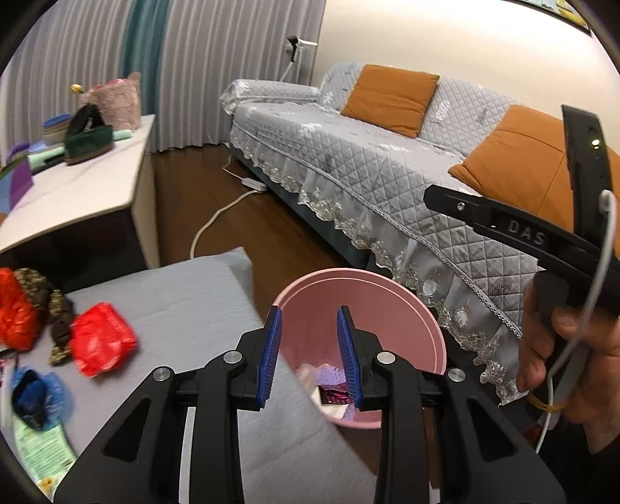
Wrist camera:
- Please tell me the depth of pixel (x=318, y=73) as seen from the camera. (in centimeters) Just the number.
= 176.1
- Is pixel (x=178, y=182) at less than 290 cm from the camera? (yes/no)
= Yes.
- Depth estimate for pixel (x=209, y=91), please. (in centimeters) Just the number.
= 153.0
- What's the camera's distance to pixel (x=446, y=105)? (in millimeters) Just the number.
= 881
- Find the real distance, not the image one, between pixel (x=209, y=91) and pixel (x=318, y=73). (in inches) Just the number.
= 39.5
